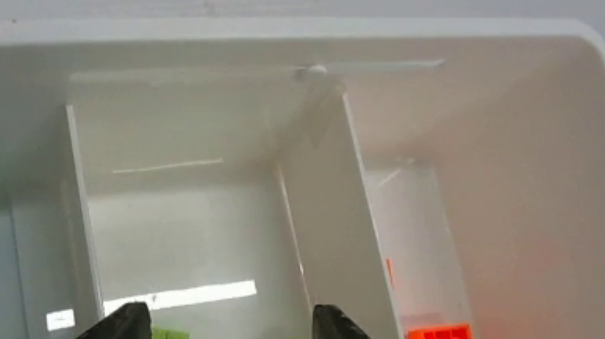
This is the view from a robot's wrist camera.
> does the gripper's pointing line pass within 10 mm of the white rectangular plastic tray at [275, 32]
no
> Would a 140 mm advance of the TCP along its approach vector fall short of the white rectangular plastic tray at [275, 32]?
no
